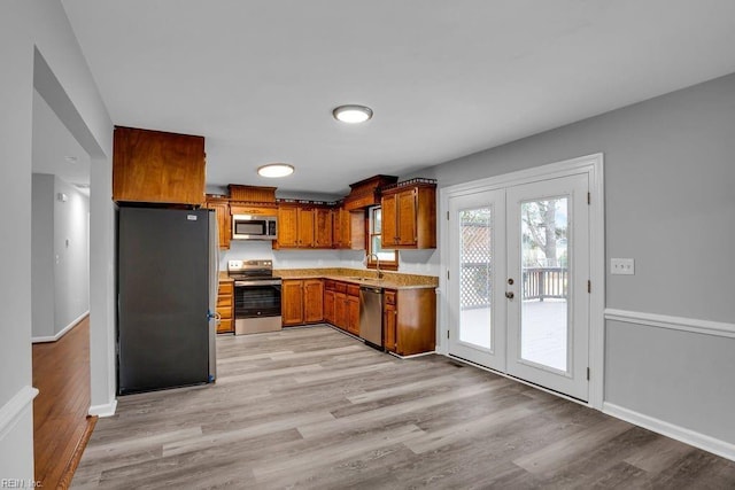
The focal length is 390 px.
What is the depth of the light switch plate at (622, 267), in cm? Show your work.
Edge pixels: (609, 266), (634, 266)
True span: about 20.5 cm
Span in pixels = 634 - 609 = 25 px
Distance from the camera = focal length * true span / span in pixels = 390 * 20.5 / 25 = 319.8 cm
